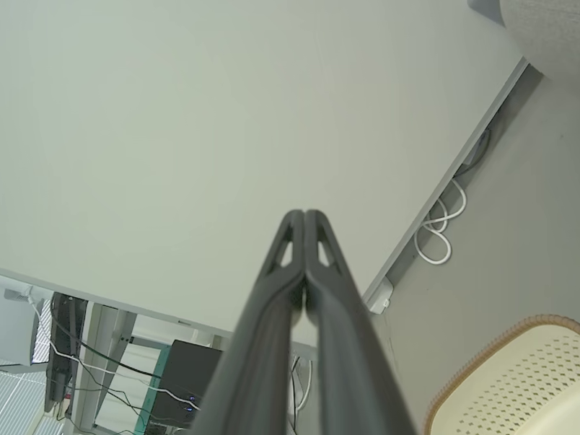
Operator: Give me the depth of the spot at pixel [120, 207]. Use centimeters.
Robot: 79.4 centimetres
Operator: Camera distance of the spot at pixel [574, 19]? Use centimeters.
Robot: 24.4 centimetres
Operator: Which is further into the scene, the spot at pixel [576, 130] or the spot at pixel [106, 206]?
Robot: The spot at pixel [106, 206]
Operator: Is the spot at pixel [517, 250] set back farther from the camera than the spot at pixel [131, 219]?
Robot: Nope
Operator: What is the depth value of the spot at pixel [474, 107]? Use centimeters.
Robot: 68.9 centimetres
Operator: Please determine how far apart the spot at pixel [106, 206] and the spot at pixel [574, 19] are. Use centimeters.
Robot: 83.8 centimetres
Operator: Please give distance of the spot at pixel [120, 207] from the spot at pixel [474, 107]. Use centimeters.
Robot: 78.3 centimetres
